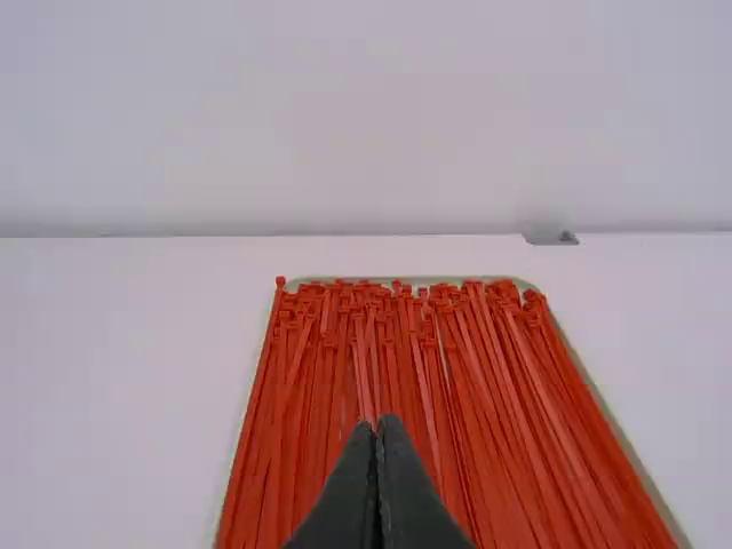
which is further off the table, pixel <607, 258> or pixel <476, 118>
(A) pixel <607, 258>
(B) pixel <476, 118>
(B) pixel <476, 118>
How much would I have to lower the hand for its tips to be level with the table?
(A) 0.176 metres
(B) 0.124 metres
(A) 0.176 metres
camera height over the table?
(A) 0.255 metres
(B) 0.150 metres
(A) 0.255 metres
